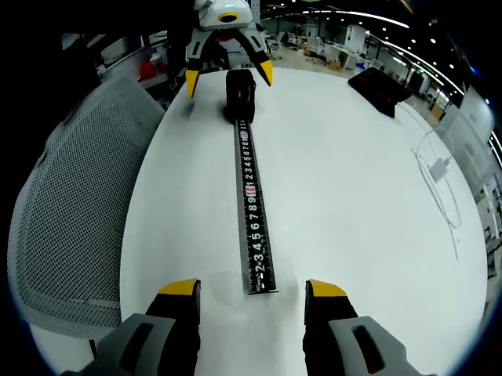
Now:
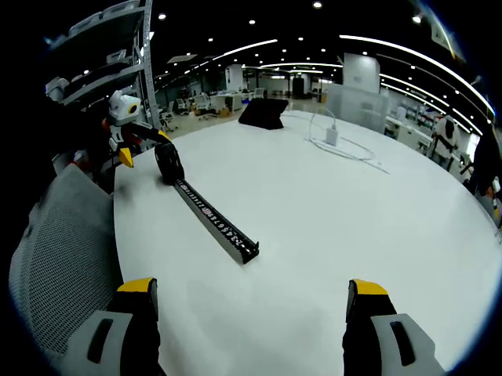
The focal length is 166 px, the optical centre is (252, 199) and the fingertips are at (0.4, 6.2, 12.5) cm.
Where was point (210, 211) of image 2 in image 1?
[254, 191]
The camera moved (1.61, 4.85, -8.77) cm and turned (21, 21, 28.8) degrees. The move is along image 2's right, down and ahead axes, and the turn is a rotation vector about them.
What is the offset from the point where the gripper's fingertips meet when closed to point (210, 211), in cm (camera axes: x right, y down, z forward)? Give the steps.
In image 1: (254, 191)
Lens distortion: small
Corrected for the turn = (254, 191) rotated by (-21, -21, -28.8) degrees = (203, 270)
Disparity in y = 270 - 211 = 59 px
Pixels from centre = 270 - 199 = 71 px
Depth = (focal length × move down - pixels from centre × move ahead) / disparity = (166 × 4.85 - 71 × (-8.77)) / 59 = (805.1 - (-622.67)) / 59 = 1427.77 / 59 = 24.2 cm
Right of the camera = (x - centre x) × depth / focal length = (210 - 252) × 24.2 / 166 = -6.1 cm
Down from the camera = (y - centre y) × depth / focal length = (211 - 199) × 24.2 / 166 = 1.7 cm
Offset = (right, down, depth) - fingertips = (-6.1, 1.7, 24.2) - (0.4, 6.2, 12.5) = (-6.5, -4.5, 11.7) cm
Would the fingertips close on that exact spot? no
